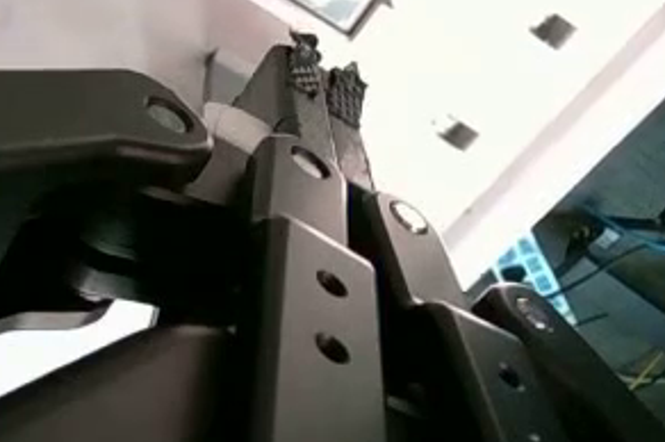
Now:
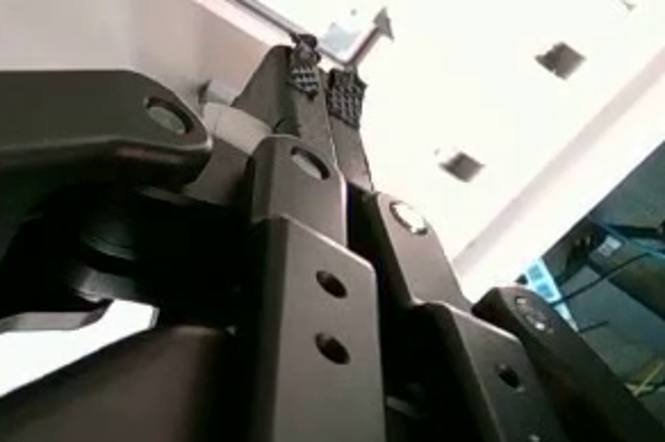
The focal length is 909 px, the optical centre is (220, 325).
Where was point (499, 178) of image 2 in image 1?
[494, 148]
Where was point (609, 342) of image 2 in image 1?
[606, 334]
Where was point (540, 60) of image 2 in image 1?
[534, 31]
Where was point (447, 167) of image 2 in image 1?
[444, 136]
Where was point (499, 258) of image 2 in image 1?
[492, 226]
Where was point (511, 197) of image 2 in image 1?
[505, 165]
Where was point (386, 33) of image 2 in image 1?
[384, 1]
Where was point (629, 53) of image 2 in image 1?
[618, 24]
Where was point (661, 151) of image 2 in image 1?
[659, 144]
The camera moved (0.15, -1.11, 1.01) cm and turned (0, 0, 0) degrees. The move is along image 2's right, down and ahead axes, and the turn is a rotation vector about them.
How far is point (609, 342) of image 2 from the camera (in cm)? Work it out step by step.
In image 1: (606, 334)
Lens distortion: small
Corrected for the turn = (606, 334) rotated by (0, 0, 0) degrees = (606, 334)
Parallax in y = 334 − 342 = -8 px, too small to triangulate
Depth by eye ≈ 136.0 cm
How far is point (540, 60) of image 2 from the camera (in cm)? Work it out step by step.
In image 1: (534, 31)
Lens distortion: small
Corrected for the turn = (534, 31) rotated by (0, 0, 0) degrees = (534, 31)
Parallax in y = 31 − 60 = -29 px
Pixels from centre = 31 − 325 = -294 px
Depth = (focal length × move down − pixels from centre × move ahead) ÷ parallax = (909 × (-1.11) − (-294) × 1.01) ÷ (-29) = (-1008.99 − (-296.94)) ÷ (-29) = -712.05 ÷ (-29) = 24.6 cm
